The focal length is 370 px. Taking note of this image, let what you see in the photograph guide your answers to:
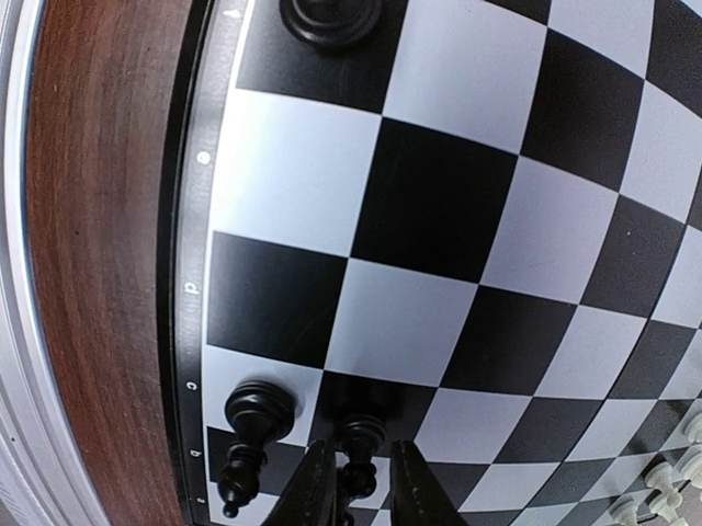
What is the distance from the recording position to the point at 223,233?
0.262 ft

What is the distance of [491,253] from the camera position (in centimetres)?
8.2

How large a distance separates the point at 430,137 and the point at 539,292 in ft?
0.15

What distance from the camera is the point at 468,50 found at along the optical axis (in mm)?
67

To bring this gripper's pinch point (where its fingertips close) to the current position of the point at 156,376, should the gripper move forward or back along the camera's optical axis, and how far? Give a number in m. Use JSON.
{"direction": "forward", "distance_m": 0.022}

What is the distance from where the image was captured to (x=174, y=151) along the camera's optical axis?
0.07 m

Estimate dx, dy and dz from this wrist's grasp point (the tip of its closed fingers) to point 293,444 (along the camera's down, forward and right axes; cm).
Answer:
(0.1, 1.1, -2.1)

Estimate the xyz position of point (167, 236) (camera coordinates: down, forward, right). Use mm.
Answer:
(-6, 80, -45)

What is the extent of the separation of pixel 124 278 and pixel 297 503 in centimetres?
8.4

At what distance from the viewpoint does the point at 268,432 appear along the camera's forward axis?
8.6 centimetres

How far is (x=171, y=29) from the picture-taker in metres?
0.08

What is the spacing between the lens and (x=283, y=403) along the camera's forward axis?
9.3 cm

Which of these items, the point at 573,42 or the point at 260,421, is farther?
the point at 260,421

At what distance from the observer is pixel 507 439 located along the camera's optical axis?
0.344 feet

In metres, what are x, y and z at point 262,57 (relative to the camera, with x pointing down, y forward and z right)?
(-0.042, 0.067, -0.019)

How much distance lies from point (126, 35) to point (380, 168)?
82 mm

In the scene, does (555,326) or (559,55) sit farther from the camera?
(555,326)

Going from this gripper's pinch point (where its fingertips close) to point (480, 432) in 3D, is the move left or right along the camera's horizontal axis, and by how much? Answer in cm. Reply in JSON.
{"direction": "right", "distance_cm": 3.7}

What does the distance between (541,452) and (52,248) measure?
18.4cm

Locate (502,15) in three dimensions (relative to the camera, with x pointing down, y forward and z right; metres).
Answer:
(-0.053, 0.064, 0.032)

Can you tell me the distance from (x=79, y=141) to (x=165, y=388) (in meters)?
0.08

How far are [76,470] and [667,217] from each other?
10.90 inches

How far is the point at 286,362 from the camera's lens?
9.2 centimetres

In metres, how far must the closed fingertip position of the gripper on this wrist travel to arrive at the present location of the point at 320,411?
0.02
